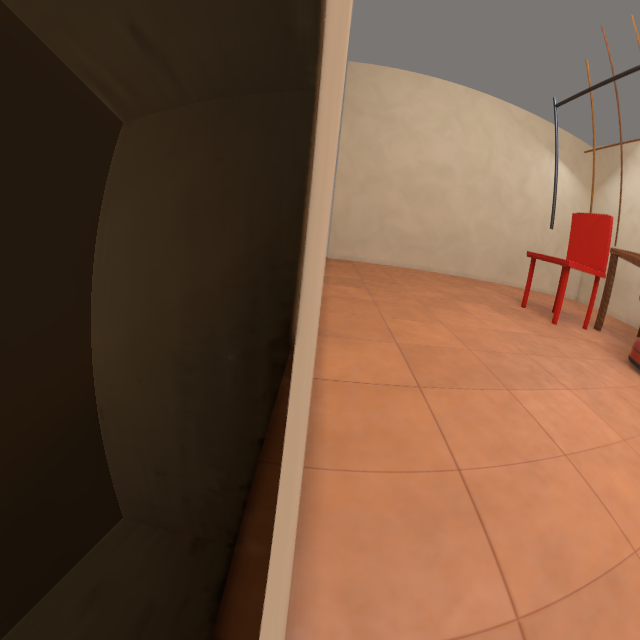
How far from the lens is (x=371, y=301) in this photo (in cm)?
165.2

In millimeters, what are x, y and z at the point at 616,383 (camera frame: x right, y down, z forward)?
(1349, 289, 811)

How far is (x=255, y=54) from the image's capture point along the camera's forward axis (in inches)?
7.05

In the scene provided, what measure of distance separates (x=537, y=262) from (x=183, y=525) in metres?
4.74

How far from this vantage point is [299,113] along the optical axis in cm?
47.3

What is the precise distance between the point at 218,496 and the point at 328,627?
213 mm

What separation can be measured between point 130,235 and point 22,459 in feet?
0.31

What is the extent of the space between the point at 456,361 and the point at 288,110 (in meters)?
0.93

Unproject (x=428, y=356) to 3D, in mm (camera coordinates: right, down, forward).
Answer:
(385, 130, 982)

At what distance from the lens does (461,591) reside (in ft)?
0.77

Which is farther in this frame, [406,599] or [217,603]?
[406,599]

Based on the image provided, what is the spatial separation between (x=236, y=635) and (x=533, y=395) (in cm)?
96.8

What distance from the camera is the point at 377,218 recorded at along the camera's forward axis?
3364mm

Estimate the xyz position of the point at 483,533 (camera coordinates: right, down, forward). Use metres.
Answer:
(0.259, 0.338, 0.323)

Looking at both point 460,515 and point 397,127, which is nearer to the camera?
point 460,515

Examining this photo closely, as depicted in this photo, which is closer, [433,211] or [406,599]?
[406,599]

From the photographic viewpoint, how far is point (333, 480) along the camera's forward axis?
44.4 cm

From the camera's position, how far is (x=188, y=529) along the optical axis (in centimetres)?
16.4

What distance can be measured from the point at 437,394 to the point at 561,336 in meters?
1.40

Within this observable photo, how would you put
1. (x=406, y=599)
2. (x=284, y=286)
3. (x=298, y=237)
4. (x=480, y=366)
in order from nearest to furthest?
(x=406, y=599)
(x=284, y=286)
(x=298, y=237)
(x=480, y=366)

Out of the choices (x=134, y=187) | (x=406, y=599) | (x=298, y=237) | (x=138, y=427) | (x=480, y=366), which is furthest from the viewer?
(x=480, y=366)

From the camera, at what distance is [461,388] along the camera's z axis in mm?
776

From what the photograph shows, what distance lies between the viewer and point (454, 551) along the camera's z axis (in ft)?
0.99
